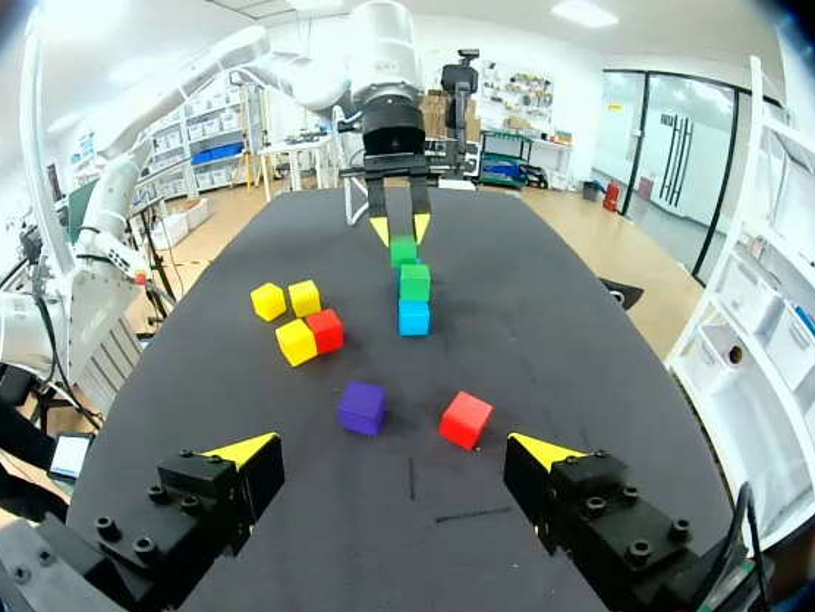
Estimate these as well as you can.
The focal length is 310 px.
Working right-to-left across the frame, which of the red cube at x=465, y=420 and the small yellow cube at x=267, y=297 gets handled last, the small yellow cube at x=267, y=297 or the red cube at x=465, y=420?
=> The small yellow cube
Turn the picture a quarter turn clockwise: would the red cube at x=465, y=420 be above or below the small yellow cube at x=267, y=297?
=> Below
If the camera faces along -z, as in OpenGL, which would have the smaller z coordinate, the red cube at x=465, y=420 or the small yellow cube at x=267, y=297?
=> The small yellow cube
First claim: the small yellow cube at x=267, y=297 is closer to the camera than the red cube at x=465, y=420. Second claim: the red cube at x=465, y=420 is closer to the camera than the small yellow cube at x=267, y=297. Which should be accepted, the first claim or the second claim?
=> The second claim
